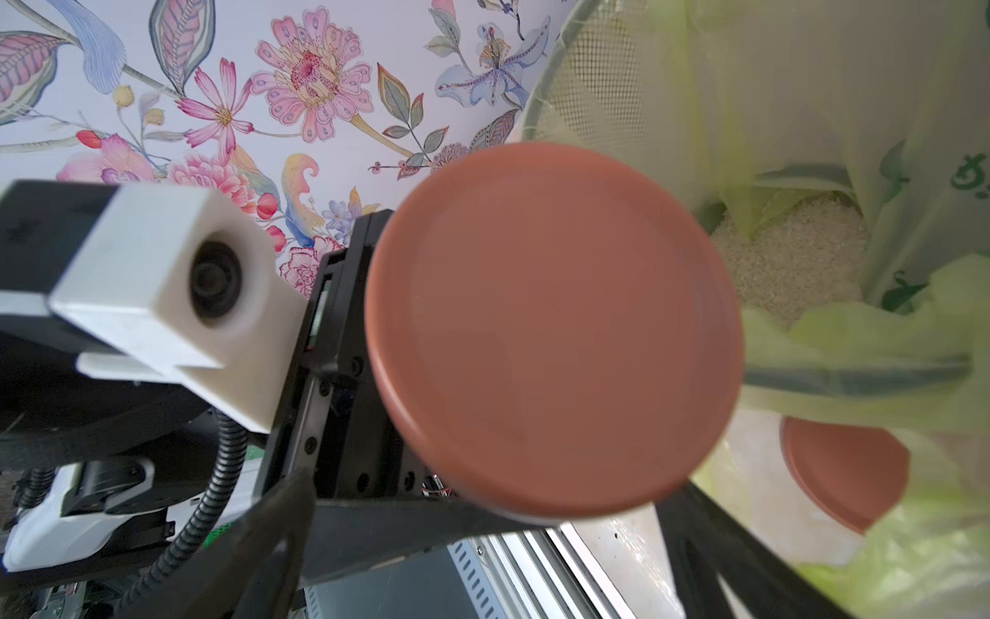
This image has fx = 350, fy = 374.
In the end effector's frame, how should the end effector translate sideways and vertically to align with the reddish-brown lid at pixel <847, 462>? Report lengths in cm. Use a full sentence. The in-plane displacement from the gripper axis to the reddish-brown lid at pixel <847, 462> amounts to 20.8 cm to the right and 8.0 cm down.
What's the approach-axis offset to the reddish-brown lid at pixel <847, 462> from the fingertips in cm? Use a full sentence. Depth-wise, along the approach, the reddish-brown lid at pixel <847, 462> lies in front of the fingers by 7.7 cm.
